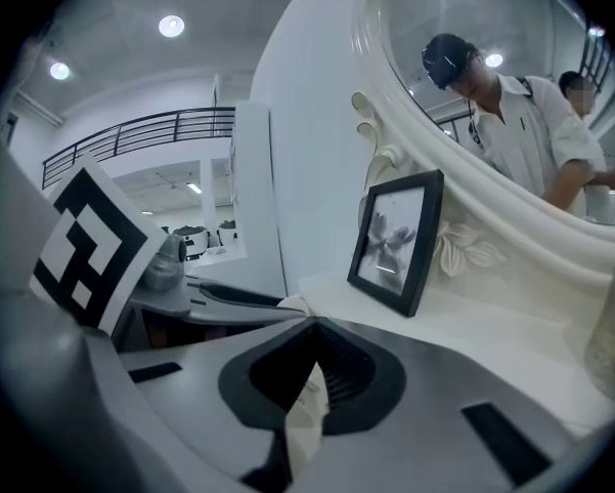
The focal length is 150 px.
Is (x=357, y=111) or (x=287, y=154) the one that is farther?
(x=287, y=154)

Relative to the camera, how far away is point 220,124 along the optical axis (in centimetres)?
246.9

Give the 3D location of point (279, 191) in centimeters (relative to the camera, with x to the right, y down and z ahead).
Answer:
(-16.6, -32.7, 88.2)

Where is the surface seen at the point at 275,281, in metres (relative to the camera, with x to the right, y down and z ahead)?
(-0.232, 0.252, 1.101)

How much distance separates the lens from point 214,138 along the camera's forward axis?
7.985 feet

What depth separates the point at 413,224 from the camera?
0.462 feet

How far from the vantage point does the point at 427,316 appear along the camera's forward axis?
122 millimetres

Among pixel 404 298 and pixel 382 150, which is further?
pixel 382 150

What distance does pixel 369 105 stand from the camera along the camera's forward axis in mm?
184

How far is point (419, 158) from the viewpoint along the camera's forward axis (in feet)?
0.467

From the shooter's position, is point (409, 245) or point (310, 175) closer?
point (409, 245)

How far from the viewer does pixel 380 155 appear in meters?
0.194

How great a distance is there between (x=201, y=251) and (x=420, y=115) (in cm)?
249.4

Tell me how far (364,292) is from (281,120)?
93.8 centimetres

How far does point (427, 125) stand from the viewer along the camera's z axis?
121 millimetres

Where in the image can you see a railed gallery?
(163, 125)

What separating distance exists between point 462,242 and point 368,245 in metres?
0.118

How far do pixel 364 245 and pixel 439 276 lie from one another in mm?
109
